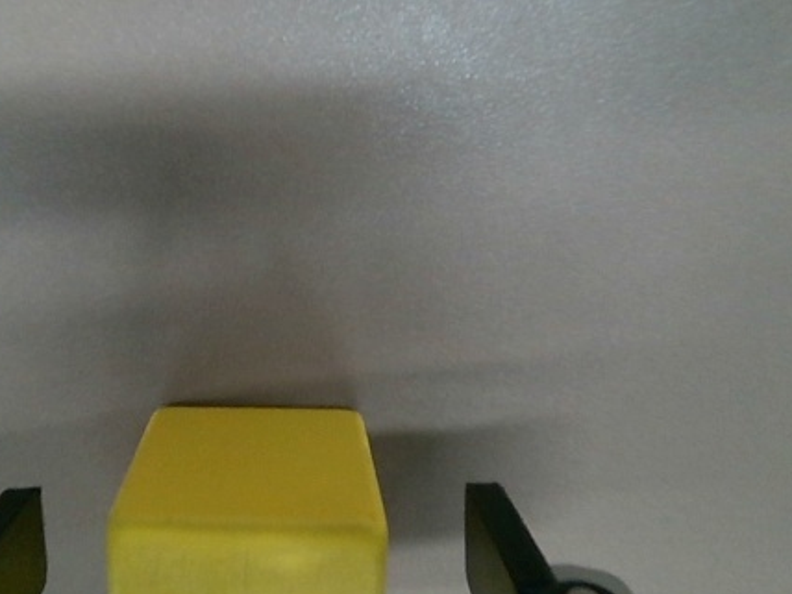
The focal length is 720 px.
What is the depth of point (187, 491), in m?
0.134
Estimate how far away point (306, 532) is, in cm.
12.5
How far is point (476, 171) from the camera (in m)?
0.156
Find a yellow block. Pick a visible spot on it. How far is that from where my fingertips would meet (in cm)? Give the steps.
Where the fingertips would meet: at (255, 498), depth ~ 16.4 cm
Yellow block: at (247, 522), depth ~ 12.6 cm
Forward = object depth - fingertip depth = 12.6 - 16.4 = -3.8 cm
Right of the fingertips ~ 0.1 cm
Down from the fingertips ~ -0.9 cm
Total distance = sqrt(forward**2 + right**2 + down**2) = sqrt((-3.8)**2 + 0.1**2 + (-0.9)**2) = 3.9 cm
